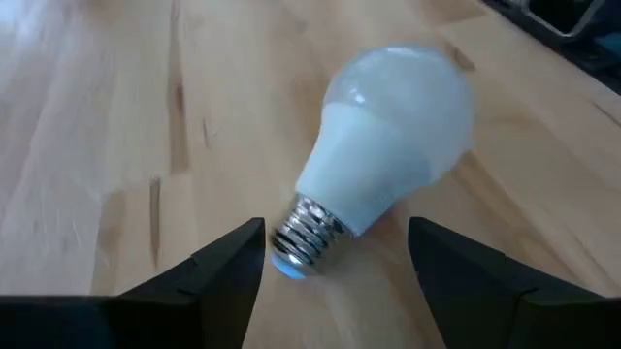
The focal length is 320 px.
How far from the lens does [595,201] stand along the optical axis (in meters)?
0.135

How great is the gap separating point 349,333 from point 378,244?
36mm

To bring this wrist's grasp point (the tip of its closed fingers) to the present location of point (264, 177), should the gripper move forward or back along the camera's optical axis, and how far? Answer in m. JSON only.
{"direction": "forward", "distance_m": 0.042}

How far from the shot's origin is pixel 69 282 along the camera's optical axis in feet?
0.412

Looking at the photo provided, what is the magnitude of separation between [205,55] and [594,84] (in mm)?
242

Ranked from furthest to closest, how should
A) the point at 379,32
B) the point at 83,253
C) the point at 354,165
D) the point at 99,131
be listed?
the point at 379,32, the point at 99,131, the point at 83,253, the point at 354,165

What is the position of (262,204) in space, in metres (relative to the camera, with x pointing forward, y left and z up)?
(0.143, 0.023, -0.012)

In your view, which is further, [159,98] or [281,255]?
[159,98]

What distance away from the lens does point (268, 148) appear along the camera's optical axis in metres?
0.163

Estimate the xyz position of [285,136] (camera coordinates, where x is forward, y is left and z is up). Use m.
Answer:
(0.168, 0.014, 0.022)

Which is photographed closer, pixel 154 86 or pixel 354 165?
pixel 354 165

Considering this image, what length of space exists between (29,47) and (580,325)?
0.341 meters

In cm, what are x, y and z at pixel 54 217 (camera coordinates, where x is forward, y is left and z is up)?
(14.5, 12.0, -1.9)

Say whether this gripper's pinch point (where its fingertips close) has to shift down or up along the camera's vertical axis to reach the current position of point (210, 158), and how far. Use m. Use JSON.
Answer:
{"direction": "up", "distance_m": 0.029}

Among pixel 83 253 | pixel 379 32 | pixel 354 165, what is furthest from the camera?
pixel 379 32

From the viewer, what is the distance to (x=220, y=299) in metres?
0.067

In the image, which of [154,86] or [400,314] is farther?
[154,86]

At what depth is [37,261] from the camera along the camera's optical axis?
132 mm

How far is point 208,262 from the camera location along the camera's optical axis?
71 mm

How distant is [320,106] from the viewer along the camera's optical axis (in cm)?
18.0

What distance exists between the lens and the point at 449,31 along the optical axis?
22.0 cm

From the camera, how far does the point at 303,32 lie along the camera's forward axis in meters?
0.229

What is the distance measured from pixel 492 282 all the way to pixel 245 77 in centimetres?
17.9

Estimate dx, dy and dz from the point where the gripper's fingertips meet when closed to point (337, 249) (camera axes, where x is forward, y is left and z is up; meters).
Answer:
(0.019, 0.000, -0.011)

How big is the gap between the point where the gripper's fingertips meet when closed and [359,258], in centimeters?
2.3

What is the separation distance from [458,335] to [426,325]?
35 millimetres

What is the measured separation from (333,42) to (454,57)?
81mm
